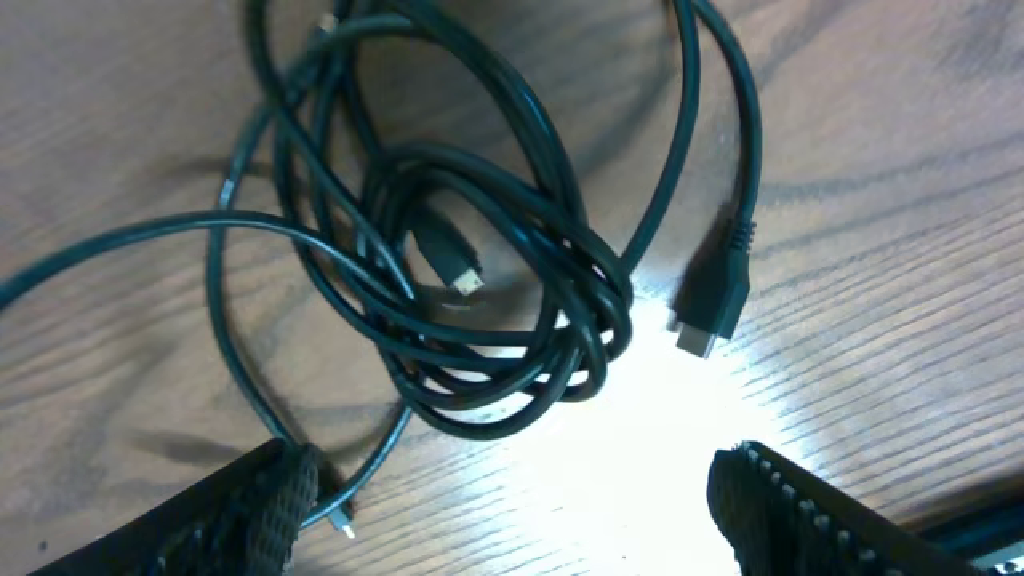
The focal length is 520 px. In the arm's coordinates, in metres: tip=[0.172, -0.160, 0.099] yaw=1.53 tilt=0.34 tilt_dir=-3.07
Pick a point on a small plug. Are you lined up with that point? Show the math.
Small plug: pixel (716, 285)
Going straight down, the gripper lands at: (521, 366)
Offset right in the image ~ 0.069 m
Offset up in the image ~ 0.024 m
Image right, in the arm's axes = (cos(yaw), sin(yaw)) = (cos(1.53), sin(1.53)) = (0.041, 0.999)
Image up, in the arm's axes = (-sin(yaw), cos(yaw)) = (-0.999, 0.041)
Move = offset right * image right + offset up * image up = 0.069 * (0.041, 0.999) + 0.024 * (-0.999, 0.041) = (-0.021, 0.070) m
Target = tip + move = (0.172, -0.160) + (-0.021, 0.070) = (0.151, -0.090) m
Distance to move = sqrt((-0.021)**2 + 0.070**2) = 0.073 m
Lined up (within 0.02 m)? 0.073 >= 0.02, so no
